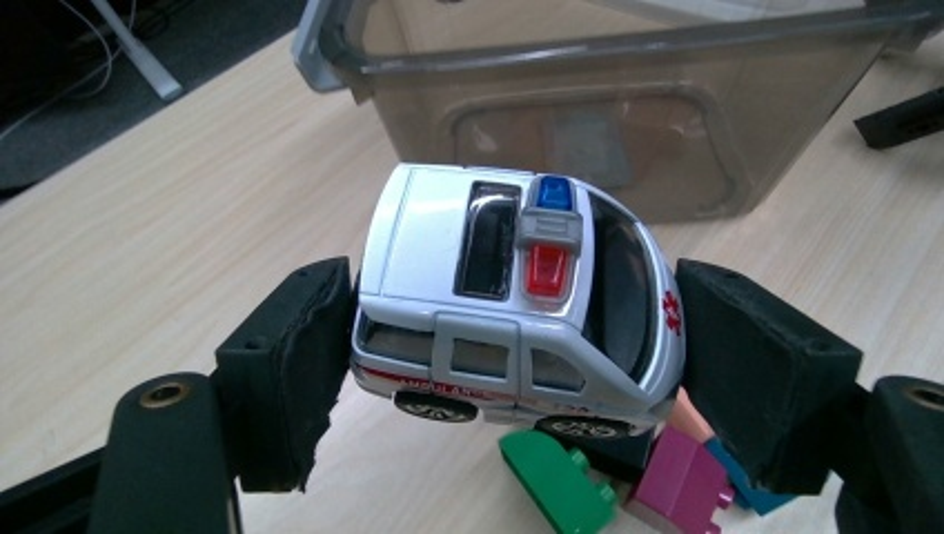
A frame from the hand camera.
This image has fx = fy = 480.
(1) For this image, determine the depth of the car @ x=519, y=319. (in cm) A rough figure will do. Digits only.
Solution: 8
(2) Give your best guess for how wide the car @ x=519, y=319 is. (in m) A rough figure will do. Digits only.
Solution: 0.06
